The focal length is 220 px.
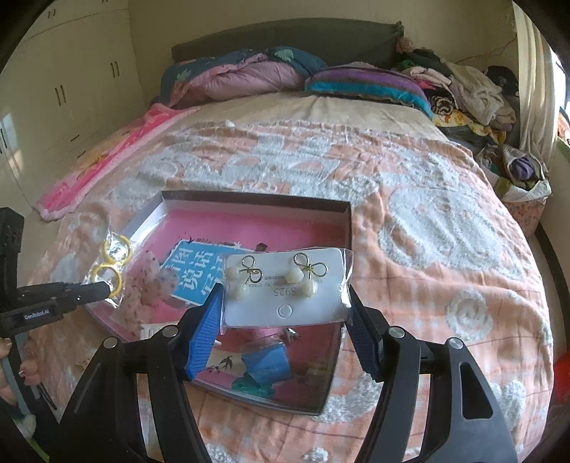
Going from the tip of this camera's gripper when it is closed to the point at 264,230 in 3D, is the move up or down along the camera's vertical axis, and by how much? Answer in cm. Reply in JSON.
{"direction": "up", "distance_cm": 4.0}

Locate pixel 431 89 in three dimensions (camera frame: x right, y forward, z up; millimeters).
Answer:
(913, 893, 891)

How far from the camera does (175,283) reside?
0.713ft

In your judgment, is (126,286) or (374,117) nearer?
(126,286)

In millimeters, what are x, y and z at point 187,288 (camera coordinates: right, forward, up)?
(-109, 226, -62)

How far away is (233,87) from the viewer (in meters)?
0.987

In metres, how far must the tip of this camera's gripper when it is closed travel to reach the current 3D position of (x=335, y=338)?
0.071

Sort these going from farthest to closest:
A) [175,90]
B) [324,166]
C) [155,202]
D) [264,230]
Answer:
[175,90] > [324,166] > [155,202] > [264,230]

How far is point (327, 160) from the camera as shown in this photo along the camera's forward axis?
0.413 metres

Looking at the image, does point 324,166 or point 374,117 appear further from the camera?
point 374,117

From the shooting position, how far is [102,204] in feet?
1.222

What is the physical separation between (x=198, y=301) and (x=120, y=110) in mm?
2835

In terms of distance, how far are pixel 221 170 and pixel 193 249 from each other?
0.211 meters

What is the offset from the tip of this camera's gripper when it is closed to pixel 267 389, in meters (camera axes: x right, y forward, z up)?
(-0.015, 0.020, -0.094)

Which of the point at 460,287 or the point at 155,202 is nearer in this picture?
the point at 460,287

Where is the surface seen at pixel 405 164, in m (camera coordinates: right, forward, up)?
(0.256, 0.391, 0.145)

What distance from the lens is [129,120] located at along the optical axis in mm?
1918

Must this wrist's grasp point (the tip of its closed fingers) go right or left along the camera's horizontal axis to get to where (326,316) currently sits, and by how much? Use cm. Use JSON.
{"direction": "right", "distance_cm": 1.9}

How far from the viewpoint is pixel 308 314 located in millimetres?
99

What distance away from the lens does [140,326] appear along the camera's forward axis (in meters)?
0.152

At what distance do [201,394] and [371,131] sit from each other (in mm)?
628

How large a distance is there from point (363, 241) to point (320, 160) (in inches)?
8.90

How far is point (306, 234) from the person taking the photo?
0.269m

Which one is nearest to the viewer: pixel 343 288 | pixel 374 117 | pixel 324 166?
pixel 343 288

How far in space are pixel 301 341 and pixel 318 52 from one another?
1932mm

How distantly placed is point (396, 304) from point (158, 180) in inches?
19.07

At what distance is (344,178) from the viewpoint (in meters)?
0.360
